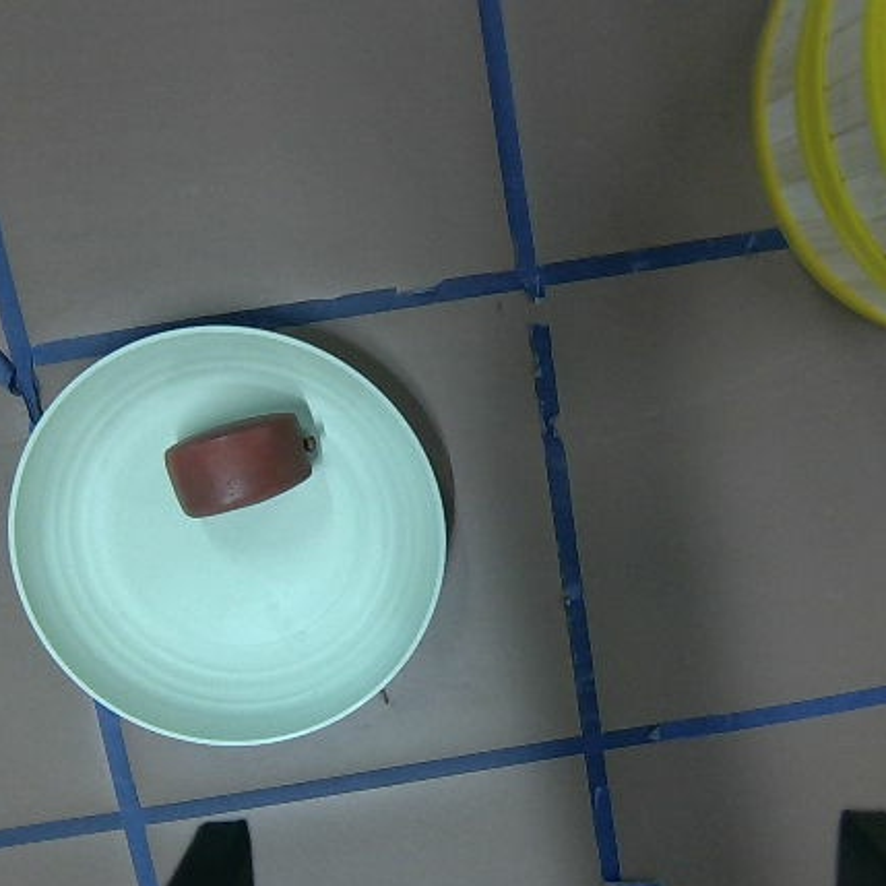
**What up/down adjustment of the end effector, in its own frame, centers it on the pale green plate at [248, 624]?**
3.8 cm down

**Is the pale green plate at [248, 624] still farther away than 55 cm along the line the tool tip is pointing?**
no

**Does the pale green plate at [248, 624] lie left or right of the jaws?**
left

